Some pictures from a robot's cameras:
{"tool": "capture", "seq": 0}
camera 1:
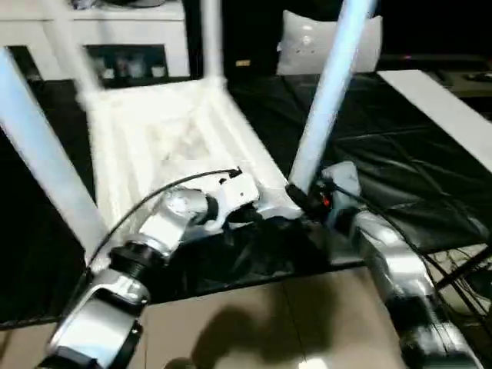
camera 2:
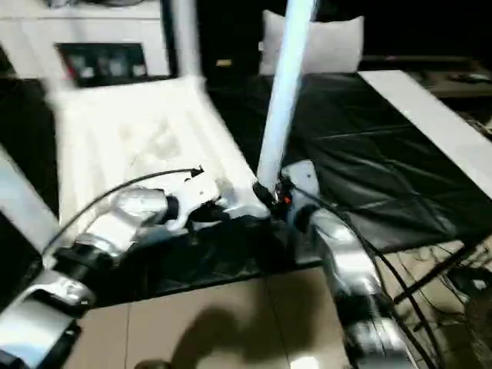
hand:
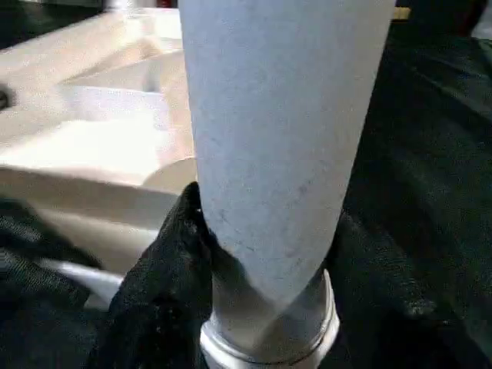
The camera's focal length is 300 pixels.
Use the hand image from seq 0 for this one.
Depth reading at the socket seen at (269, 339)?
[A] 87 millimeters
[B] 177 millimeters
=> A
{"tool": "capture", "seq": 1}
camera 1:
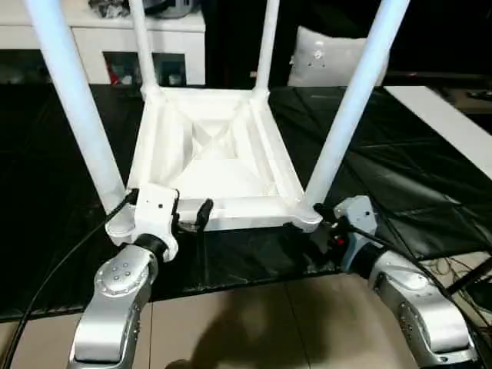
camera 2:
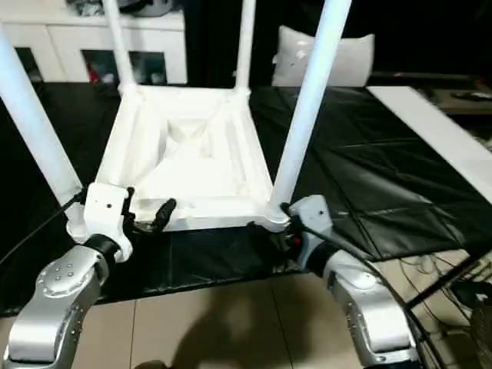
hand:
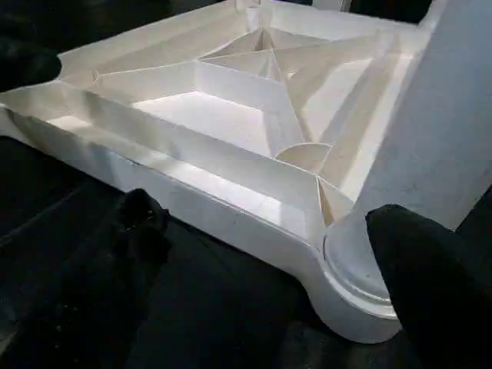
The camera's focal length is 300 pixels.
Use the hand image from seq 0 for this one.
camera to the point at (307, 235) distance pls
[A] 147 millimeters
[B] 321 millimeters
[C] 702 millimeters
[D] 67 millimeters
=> D
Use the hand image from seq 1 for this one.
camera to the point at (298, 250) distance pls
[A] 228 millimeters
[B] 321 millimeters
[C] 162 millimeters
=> C
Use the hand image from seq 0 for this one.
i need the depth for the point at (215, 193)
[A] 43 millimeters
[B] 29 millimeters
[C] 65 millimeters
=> C
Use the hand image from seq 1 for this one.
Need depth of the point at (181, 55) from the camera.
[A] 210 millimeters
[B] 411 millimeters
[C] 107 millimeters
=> B
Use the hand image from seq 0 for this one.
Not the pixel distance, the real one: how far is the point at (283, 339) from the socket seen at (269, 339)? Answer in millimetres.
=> 4 millimeters.
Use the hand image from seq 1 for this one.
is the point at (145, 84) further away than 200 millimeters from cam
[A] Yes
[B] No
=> A
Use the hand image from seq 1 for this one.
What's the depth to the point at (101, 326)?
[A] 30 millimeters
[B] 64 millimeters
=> B
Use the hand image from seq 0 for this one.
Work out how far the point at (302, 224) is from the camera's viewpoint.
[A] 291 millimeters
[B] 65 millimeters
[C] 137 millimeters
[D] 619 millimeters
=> B
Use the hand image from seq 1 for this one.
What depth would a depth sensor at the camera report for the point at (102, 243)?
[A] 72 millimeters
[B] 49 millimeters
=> A
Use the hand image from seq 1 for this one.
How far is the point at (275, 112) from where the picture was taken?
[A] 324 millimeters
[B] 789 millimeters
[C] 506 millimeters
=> A
